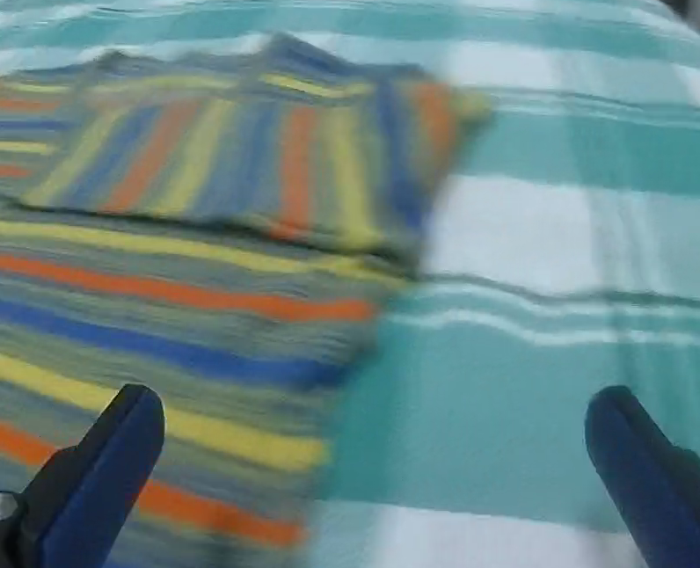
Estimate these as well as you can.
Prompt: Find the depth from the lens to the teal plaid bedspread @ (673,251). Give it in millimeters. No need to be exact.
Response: 214 millimetres

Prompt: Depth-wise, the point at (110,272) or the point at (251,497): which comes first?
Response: the point at (251,497)

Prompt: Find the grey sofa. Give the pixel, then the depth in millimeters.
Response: grey sofa not visible

